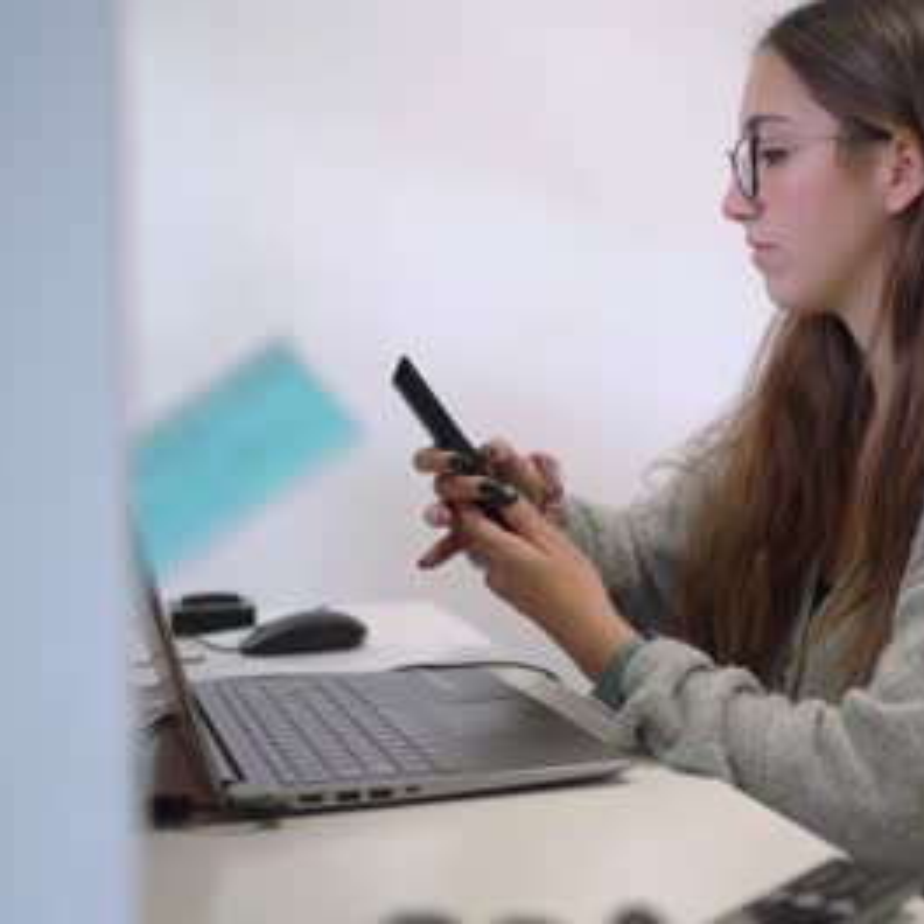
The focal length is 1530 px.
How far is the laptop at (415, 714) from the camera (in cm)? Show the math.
Opposite edges: (142, 608), (626, 767)
True size ≈ 29.0 cm
Size in pixels = √((626 - 142)² + (767 - 608)²) = 509 px
Distance from the camera = focal length · true size / size in pixels = 1530 · 29.0 / 509 = 87.2 cm
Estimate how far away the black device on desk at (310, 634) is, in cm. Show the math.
Opposite edges: (241, 640), (368, 630)
True size ≈ 10.8 cm
Size in pixels = √((368 - 241)² + (640 - 630)²) = 127 px
Distance from the camera = focal length · true size / size in pixels = 1530 · 10.8 / 127 = 130.1 cm
